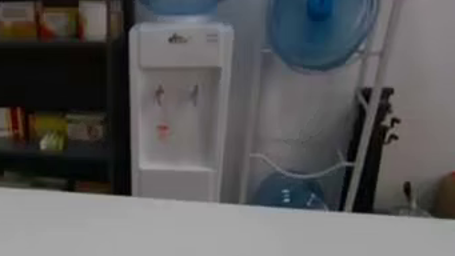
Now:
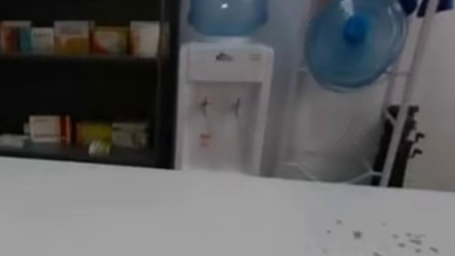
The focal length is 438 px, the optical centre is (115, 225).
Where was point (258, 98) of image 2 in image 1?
[218, 84]
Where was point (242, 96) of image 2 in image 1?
[200, 83]
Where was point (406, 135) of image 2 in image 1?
[380, 120]
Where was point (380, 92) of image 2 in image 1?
[353, 73]
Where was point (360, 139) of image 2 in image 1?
[333, 125]
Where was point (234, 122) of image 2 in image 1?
[193, 111]
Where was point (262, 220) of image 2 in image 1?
out of view
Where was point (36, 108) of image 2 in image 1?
out of view
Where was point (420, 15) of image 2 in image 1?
out of view
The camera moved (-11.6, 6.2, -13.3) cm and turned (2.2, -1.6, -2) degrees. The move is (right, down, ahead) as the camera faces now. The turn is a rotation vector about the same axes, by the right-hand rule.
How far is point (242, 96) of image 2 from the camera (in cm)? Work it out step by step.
In image 1: (200, 83)
Lens distortion: small
With the camera's turn undone = (200, 83) rotated by (-2.2, 1.6, 2) degrees = (216, 104)
Disparity in x = 216 - 242 = -26 px
Pixels from centre = 216 - 115 = 101 px
Depth = (focal length · move right - pixels from centre · move ahead) / disparity = (438 · (-11.6) - 101 · (-13.3)) / (-26) = (-5080.8 - (-1343.3)) / (-26) = -3737.5 / (-26) = 143.8 cm
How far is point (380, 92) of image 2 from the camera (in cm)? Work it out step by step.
In image 1: (353, 73)
Lens distortion: small
With the camera's turn undone = (353, 73) rotated by (-2.2, 1.6, 2) degrees = (371, 98)
Disparity in x = 371 - 380 = -9 px, too small to triangulate
Depth by eye ≈ 164.2 cm
